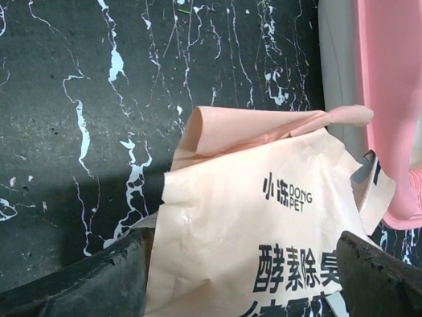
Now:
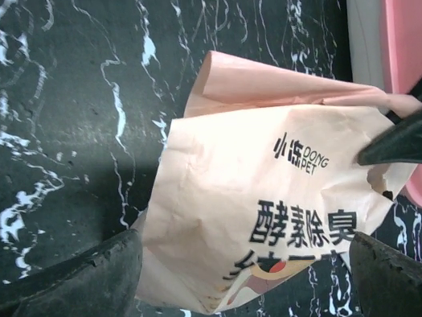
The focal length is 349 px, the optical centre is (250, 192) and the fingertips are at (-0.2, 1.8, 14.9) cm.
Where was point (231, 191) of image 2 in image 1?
[232, 240]
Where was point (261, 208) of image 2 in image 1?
[262, 254]
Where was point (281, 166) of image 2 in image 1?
[273, 208]
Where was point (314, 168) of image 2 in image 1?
[302, 205]
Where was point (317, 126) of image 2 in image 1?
[292, 161]
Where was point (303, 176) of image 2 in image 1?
[293, 215]
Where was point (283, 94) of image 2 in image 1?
[259, 134]
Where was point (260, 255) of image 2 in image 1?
[263, 305]
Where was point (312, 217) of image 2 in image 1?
[306, 256]
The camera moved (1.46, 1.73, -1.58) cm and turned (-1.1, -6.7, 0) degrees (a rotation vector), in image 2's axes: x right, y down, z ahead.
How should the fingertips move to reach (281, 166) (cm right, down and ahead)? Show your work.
In image 1: (273, 208)
Lens distortion: small
Without the rotation = (273, 208) rotated by (1.1, 6.7, 0) degrees = (314, 201)
Shift in y = 201 - 166 = 35 px
Pixels from centre = 201 - 192 = 9 px
Depth = (focal length × move down - pixels from centre × move ahead) / shift = (349 × 1.73 - 9 × (-1.58)) / 35 = (603.77 - (-14.22)) / 35 = 617.99 / 35 = 17.7 cm
Right of the camera = (x - centre x) × depth / focal length = (281 - 250) × 17.7 / 349 = 1.6 cm
Down from the camera = (y - centre y) × depth / focal length = (166 - 192) × 17.7 / 349 = -1.3 cm
From the fingertips = (right, down, depth) - fingertips = (1.6, -1.3, 17.7) - (-0.2, 1.8, 14.9) = (1.8, -3.1, 2.8) cm
Between the fingers? no
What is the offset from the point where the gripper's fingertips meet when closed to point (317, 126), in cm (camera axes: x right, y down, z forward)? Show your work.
In image 1: (292, 161)
Lens distortion: small
Without the rotation = (292, 161) rotated by (1.1, 6.7, 0) degrees = (334, 153)
Shift in y = 153 - 126 = 27 px
Pixels from centre = 153 - 192 = -39 px
Depth = (focal length × move down - pixels from centre × move ahead) / shift = (349 × 1.73 - (-39) × (-1.58)) / 27 = (603.77 - 61.62) / 27 = 542.15 / 27 = 20.1 cm
Right of the camera = (x - centre x) × depth / focal length = (317 - 250) × 20.1 / 349 = 3.9 cm
Down from the camera = (y - centre y) × depth / focal length = (126 - 192) × 20.1 / 349 = -3.8 cm
From the fingertips = (right, down, depth) - fingertips = (3.9, -3.8, 20.1) - (-0.2, 1.8, 14.9) = (4.1, -5.6, 5.2) cm
Between the fingers? no
